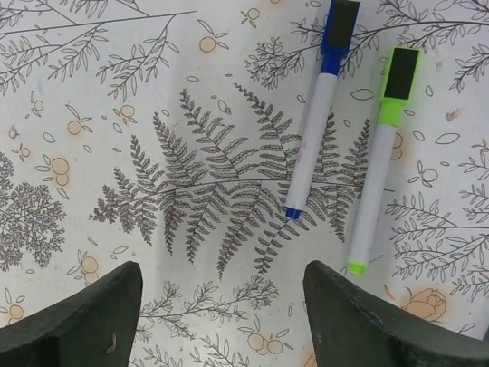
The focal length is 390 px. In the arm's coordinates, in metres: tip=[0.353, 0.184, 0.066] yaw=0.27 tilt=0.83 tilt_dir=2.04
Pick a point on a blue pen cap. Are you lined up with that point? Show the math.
Blue pen cap: pixel (330, 38)
Going straight down, the gripper lands at: (246, 249)
Gap right in the image ≈ 0.041 m
Gap up in the image ≈ 0.101 m
Image right, in the arm's axes = (cos(yaw), sin(yaw)) = (cos(0.27), sin(0.27)) = (0.964, 0.267)
Image up, in the arm's axes = (-sin(yaw), cos(yaw)) = (-0.267, 0.964)
Move = gap right × image right + gap up × image up = 0.041 × (0.964, 0.267) + 0.101 × (-0.267, 0.964) = (0.013, 0.108) m
Target = tip + move = (0.353, 0.184) + (0.013, 0.108) = (0.366, 0.292) m
Length of the move = √(0.013² + 0.108²) = 0.109 m
Lined up (within 0.02 m)? 0.109 ≥ 0.02, so no
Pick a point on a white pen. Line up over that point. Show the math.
White pen: pixel (405, 56)
Going straight down, the gripper lands at: (246, 249)
Gap right in the image ≈ 0.074 m
Gap up in the image ≈ 0.091 m
Image right, in the arm's axes = (cos(yaw), sin(yaw)) = (cos(0.27), sin(0.27)) = (0.964, 0.267)
Image up, in the arm's axes = (-sin(yaw), cos(yaw)) = (-0.267, 0.964)
Move = gap right × image right + gap up × image up = 0.074 × (0.964, 0.267) + 0.091 × (-0.267, 0.964) = (0.047, 0.107) m
Target = tip + move = (0.353, 0.184) + (0.047, 0.107) = (0.400, 0.291) m
Length of the move = √(0.047² + 0.107²) = 0.117 m
Lined up already (within 0.02 m)? 0.117 ≥ 0.02, so no
